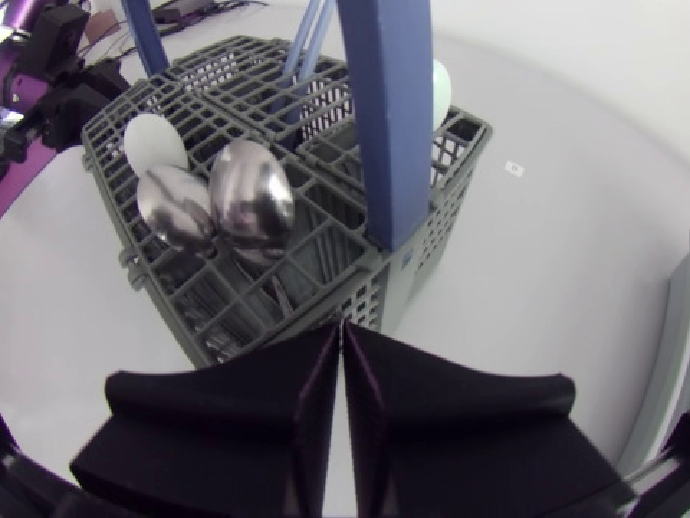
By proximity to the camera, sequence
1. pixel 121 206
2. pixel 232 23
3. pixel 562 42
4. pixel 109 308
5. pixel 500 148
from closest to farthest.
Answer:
1. pixel 121 206
2. pixel 109 308
3. pixel 500 148
4. pixel 562 42
5. pixel 232 23

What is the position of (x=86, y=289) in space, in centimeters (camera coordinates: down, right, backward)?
(3.3, -24.2, -23.6)

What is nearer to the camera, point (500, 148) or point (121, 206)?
point (121, 206)

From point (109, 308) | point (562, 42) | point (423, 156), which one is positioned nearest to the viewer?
point (423, 156)

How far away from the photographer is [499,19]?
369mm

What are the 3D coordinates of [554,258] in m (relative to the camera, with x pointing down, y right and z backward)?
(0.001, 0.167, -0.224)

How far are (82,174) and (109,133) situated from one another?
27.2 centimetres

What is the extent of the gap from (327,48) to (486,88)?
0.250 metres

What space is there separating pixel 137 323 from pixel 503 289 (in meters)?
0.279

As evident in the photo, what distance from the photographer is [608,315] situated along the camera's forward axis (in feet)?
0.636

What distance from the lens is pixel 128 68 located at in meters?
0.521

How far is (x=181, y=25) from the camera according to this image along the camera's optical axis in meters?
0.618

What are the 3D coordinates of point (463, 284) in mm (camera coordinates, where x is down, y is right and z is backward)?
(18, 84, -220)

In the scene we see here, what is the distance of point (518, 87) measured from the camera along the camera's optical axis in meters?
0.354

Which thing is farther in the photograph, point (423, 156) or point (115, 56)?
point (115, 56)

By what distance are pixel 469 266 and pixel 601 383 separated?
0.458 feet

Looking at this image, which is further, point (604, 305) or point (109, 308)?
point (109, 308)

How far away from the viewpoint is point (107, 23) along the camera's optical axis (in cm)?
116.2

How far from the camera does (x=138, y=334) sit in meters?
0.213

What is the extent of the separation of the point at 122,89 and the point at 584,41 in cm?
58.4

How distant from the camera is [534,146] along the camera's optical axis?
0.291 meters

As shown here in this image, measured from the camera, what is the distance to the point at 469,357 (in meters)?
0.194

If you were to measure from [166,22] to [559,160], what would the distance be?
3.410ft
